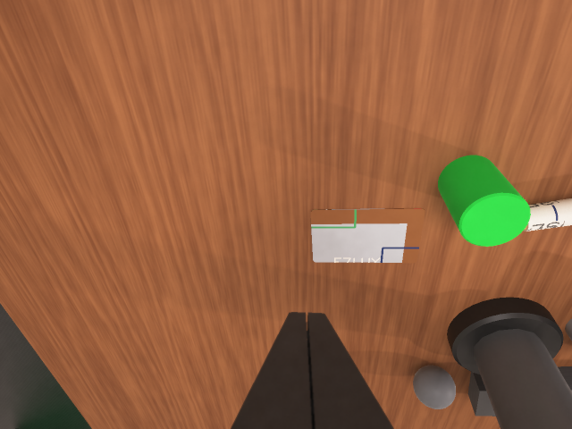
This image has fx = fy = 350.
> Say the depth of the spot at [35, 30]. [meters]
The camera is 0.221 m from the spot at [35, 30].
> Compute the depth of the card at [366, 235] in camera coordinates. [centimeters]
Approximately 28.2 cm.
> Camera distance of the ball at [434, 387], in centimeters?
Around 33.7 cm.
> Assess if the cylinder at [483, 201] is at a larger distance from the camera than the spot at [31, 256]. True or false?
False.
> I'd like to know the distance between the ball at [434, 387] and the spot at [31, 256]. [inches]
Somewhere around 16.0 in.
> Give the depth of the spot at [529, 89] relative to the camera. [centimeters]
Estimated at 21.1 cm.
